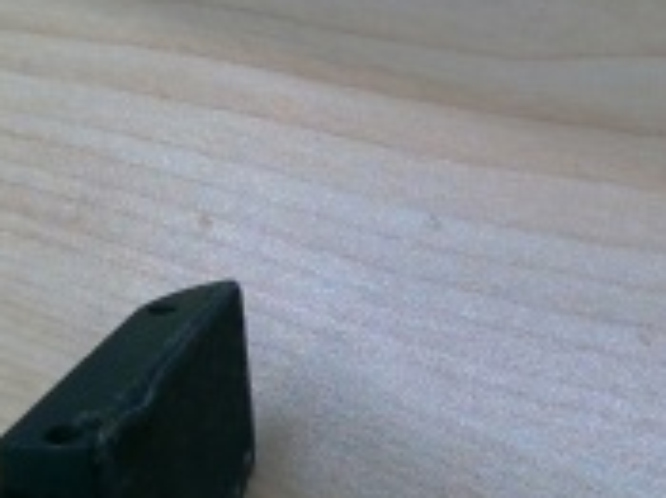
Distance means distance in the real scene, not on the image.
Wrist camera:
[request] Tell me the distance between the spot at <294, 454> and the spot at <618, 169>.
[reply] approximately 6.3 cm
[request] distance from camera to the spot at <253, 340>?
[reply] approximately 11.4 cm
[request] How far off is the spot at <294, 454> from whoever took this picture?
[reply] approximately 10.5 cm
[request] distance camera the spot at <618, 169>
[reply] approximately 12.1 cm
[request] Where along the depth axis is the spot at <431, 404>, counting from the camera?
[reply] approximately 10.6 cm
